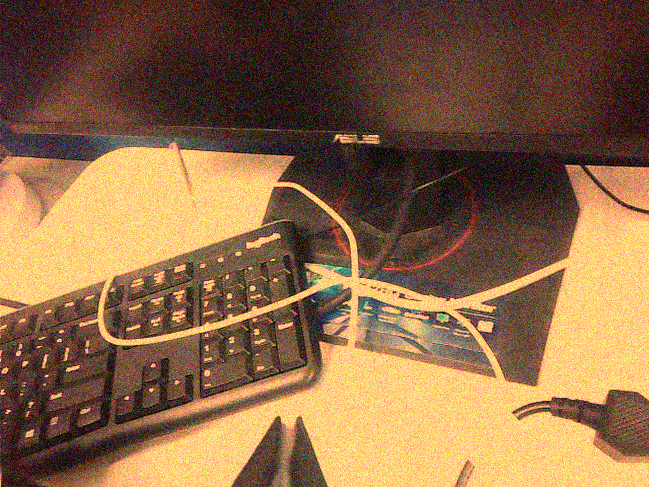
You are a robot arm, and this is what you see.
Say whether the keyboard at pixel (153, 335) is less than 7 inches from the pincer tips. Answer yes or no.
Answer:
No
